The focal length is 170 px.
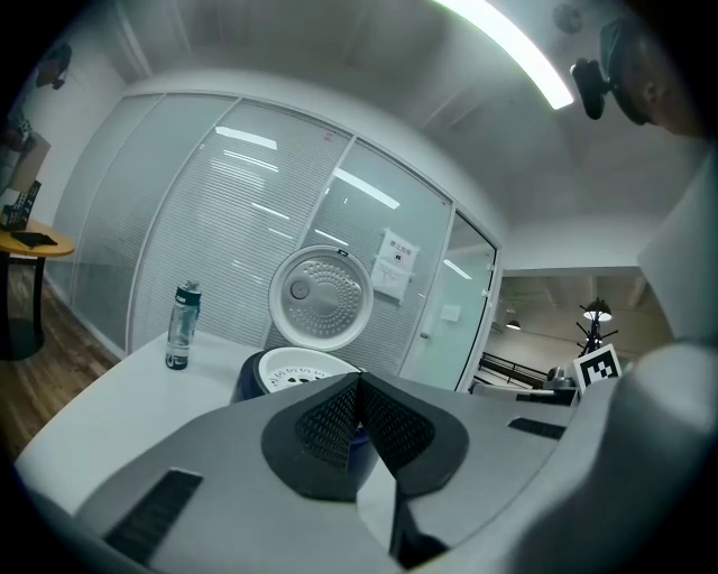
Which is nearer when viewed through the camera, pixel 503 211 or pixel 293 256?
pixel 293 256

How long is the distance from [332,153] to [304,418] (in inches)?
59.31

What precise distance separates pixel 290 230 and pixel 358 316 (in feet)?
2.763

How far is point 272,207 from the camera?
980mm

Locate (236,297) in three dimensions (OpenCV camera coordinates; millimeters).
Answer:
(-758, 59, 936)

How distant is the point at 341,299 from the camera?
0.448m

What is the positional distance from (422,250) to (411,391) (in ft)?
4.674

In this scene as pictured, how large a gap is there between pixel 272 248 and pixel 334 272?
770 mm

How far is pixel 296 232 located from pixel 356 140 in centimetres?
94.1

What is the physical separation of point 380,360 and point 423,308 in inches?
21.78

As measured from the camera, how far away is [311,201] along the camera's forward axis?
3.472 ft

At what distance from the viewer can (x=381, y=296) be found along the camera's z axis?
4.116ft

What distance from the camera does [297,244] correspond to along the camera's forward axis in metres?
1.044

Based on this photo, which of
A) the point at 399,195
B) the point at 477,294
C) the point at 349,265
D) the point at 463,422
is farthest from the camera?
the point at 477,294

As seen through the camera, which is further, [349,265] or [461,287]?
[461,287]

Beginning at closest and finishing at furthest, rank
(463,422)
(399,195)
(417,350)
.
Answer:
(463,422) < (399,195) < (417,350)

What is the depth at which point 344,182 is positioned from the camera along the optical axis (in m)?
1.126

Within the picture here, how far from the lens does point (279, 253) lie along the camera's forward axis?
101.7 cm

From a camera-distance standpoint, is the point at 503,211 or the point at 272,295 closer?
the point at 272,295

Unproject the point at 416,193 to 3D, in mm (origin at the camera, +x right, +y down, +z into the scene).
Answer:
(523, -834, 1329)

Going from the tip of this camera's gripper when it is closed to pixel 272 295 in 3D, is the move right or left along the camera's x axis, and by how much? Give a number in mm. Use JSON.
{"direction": "left", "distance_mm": 200}

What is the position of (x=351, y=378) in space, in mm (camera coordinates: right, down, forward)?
(-3, 57, 99)

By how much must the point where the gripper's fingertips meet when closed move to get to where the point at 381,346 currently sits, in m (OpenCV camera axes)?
(0.187, 0.406, 1.169)

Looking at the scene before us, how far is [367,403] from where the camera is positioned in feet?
0.306

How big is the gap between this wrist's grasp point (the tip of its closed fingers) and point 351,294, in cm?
35.3

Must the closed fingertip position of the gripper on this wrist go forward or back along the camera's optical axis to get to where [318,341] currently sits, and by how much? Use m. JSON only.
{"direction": "forward", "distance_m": 0.307}

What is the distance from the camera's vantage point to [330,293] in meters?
0.433
